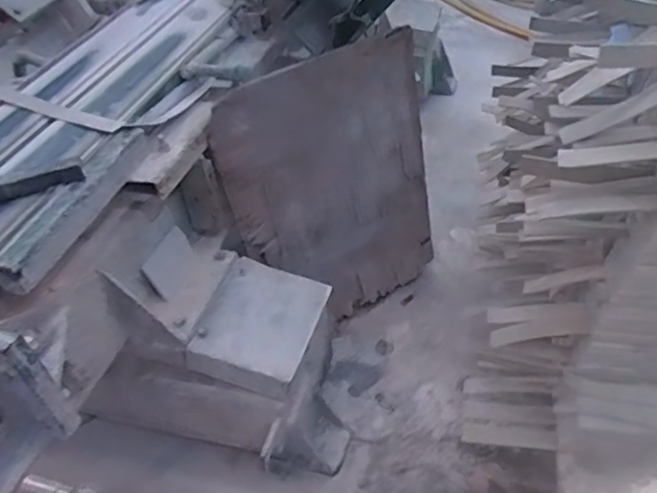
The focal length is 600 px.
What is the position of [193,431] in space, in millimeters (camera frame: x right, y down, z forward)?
(-306, 424, 1443)

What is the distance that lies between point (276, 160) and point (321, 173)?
0.125 metres

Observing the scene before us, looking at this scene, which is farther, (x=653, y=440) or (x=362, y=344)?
(x=362, y=344)

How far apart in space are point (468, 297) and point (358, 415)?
0.501 m

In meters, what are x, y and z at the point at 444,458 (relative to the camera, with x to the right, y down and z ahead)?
(0.275, 0.496, 1.418)

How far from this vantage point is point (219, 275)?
138.8cm

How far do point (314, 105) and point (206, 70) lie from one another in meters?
0.253

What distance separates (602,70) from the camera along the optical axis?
32.83 inches

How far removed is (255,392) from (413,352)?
544 mm

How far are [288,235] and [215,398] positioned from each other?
0.423 meters

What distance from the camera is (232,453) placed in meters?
1.440

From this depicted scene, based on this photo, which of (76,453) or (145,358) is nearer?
(145,358)

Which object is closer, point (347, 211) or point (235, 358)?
point (235, 358)

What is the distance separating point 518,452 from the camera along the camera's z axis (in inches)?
55.62

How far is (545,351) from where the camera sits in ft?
4.030

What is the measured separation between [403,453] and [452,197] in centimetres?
98.7

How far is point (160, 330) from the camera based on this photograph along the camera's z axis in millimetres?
1246

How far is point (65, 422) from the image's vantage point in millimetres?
983

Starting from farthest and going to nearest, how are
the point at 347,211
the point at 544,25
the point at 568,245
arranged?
1. the point at 347,211
2. the point at 544,25
3. the point at 568,245

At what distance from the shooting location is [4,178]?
109.2cm

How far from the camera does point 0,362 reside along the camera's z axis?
0.856 metres

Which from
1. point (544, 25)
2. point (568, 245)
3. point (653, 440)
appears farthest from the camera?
point (544, 25)

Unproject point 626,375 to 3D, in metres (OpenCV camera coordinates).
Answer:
(0.557, 0.241, 1.089)
